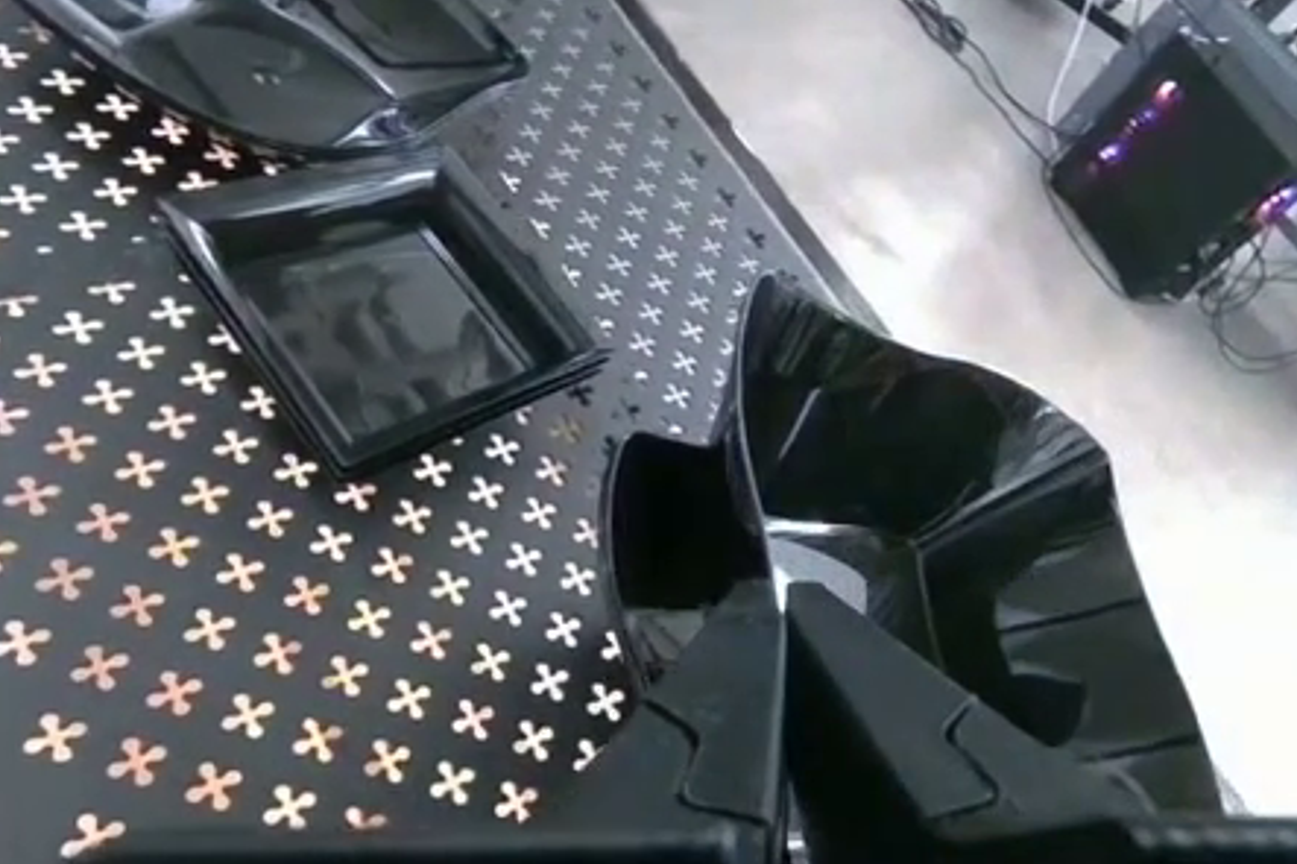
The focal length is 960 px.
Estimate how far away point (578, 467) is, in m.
0.20
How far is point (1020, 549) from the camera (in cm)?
17.6
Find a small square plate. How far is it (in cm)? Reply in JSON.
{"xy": [405, 326], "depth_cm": 19.4}
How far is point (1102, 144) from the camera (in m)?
2.49
